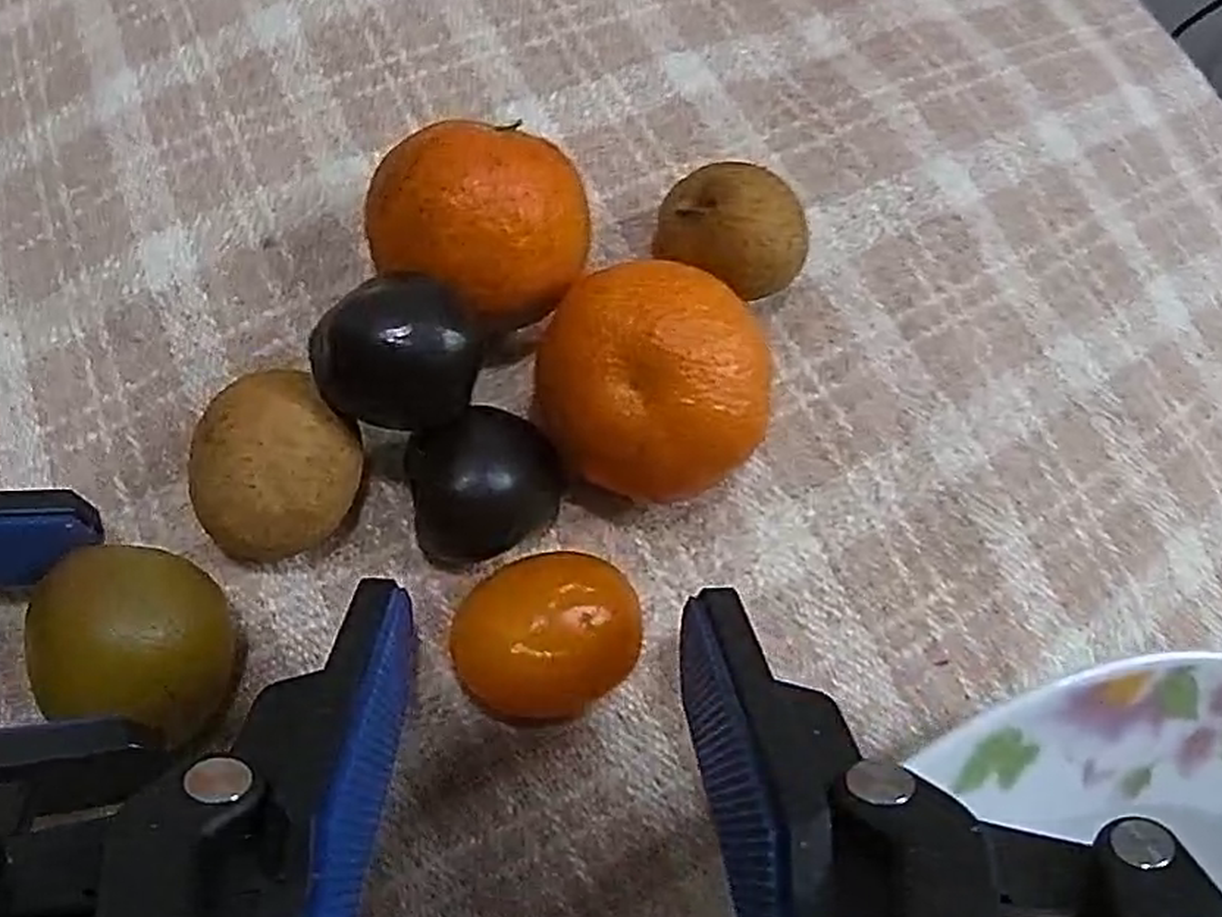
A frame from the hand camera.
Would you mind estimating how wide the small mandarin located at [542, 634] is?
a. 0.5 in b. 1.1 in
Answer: b
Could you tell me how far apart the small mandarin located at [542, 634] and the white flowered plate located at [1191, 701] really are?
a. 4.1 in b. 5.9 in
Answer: a
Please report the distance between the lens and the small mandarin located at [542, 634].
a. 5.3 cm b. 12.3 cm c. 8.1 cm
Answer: b
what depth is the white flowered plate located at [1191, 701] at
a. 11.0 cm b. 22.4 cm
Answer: a
